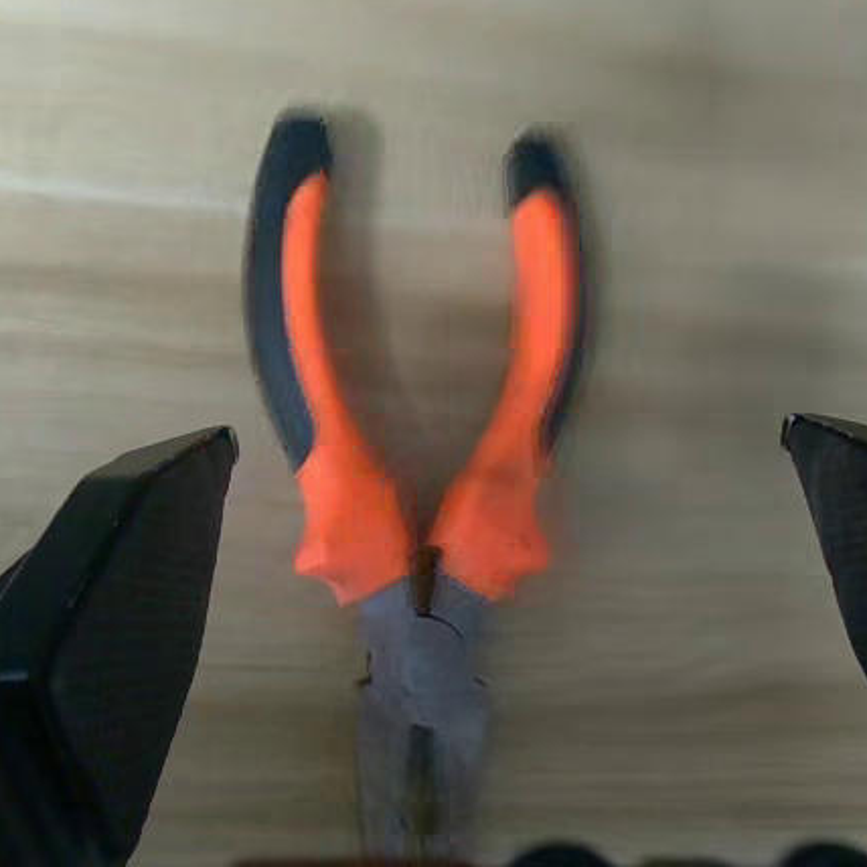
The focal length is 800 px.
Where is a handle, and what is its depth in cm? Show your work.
Position in the image: (357, 543)
Opposite edges: (267, 141), (362, 599)
Span in pixels = √((362 − 267)² + (599 − 141)²) = 468 px
Real span ≈ 8.9 cm
Depth = focal length × real span ÷ span in pixels = 800 × 8.9 ÷ 468 = 15.2 cm
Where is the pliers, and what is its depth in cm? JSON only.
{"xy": [420, 693], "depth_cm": 14.2}
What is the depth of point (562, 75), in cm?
18.3
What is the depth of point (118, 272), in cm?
15.7
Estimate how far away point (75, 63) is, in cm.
16.4
